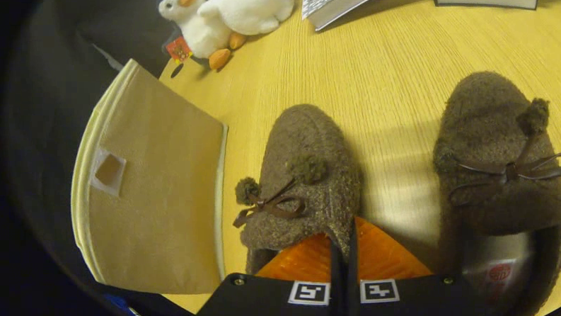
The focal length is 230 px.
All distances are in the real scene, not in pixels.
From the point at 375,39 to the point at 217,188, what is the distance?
0.297 meters

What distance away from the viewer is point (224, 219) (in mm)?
289

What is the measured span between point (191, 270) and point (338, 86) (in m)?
0.299

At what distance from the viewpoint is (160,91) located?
9.15 inches

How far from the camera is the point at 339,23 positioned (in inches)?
11.04

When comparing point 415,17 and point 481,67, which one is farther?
point 415,17

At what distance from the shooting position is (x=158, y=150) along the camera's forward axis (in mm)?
226

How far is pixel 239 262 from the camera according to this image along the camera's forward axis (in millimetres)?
258

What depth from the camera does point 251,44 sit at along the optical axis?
0.393m

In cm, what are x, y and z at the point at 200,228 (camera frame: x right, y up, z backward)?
(-9.9, -9.6, -25.5)

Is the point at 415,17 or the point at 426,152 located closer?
the point at 426,152

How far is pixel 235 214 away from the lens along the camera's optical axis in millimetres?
282

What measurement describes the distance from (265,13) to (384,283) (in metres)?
0.442

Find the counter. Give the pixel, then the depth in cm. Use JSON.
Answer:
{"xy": [394, 57], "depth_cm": 21.5}

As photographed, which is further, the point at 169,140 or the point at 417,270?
the point at 169,140

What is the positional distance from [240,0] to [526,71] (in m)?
0.434

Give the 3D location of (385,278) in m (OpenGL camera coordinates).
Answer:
(0.038, -0.059, -0.078)

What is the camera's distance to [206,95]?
1.371 feet
